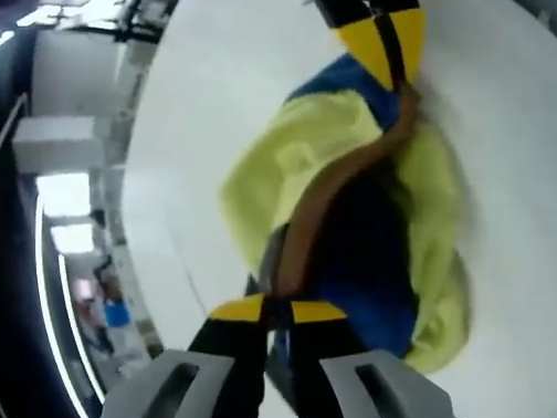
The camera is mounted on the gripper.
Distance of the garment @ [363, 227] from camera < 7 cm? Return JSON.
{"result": false}
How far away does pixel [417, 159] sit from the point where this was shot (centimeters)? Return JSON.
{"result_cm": 12.5}
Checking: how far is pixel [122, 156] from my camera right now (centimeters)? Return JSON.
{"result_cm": 274.9}
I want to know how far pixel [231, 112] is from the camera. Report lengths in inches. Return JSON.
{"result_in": 10.8}
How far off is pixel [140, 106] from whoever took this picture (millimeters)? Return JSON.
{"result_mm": 630}
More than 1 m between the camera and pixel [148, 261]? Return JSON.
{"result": false}
